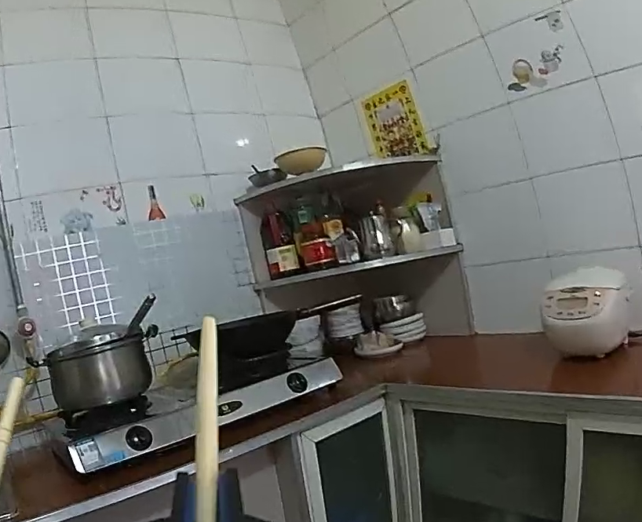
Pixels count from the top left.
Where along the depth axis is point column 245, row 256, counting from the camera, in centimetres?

175.8

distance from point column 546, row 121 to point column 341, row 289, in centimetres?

99.4

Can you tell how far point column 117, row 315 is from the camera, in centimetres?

139.2

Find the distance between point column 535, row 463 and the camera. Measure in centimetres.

96.5

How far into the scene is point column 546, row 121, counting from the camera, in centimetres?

139.4

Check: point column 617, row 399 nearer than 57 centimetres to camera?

no

